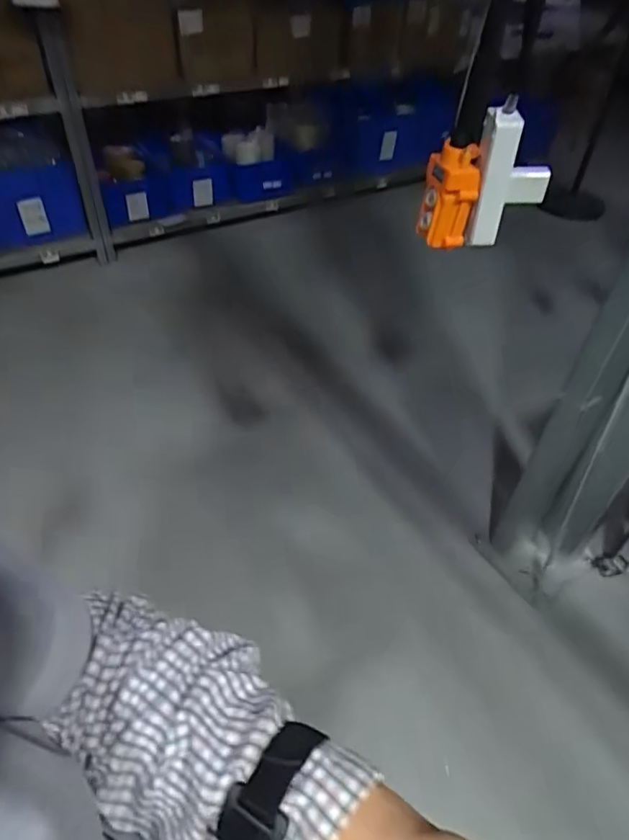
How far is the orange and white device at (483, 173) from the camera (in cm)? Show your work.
Endpoints: (434, 248), (545, 165)
Actual size ~ 17.1 cm
Apparent size = sqrt((545 - 434)**2 + (248 - 165)**2) = 139 px
Focal length ~ 540 px
Distance from the camera = focal length * actual size / apparent size = 540 * 17.1 / 139 = 66.4 cm
